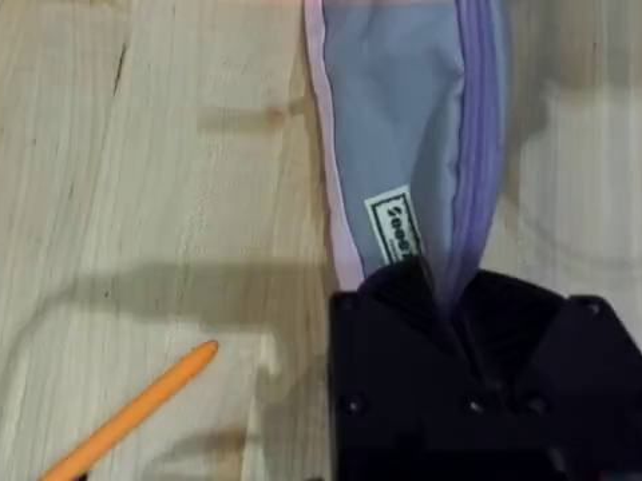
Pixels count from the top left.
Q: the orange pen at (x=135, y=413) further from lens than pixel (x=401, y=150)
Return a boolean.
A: True
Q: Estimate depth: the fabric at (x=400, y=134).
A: It's roughly 195 mm from the lens.
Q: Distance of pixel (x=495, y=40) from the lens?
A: I'd say 179 mm.
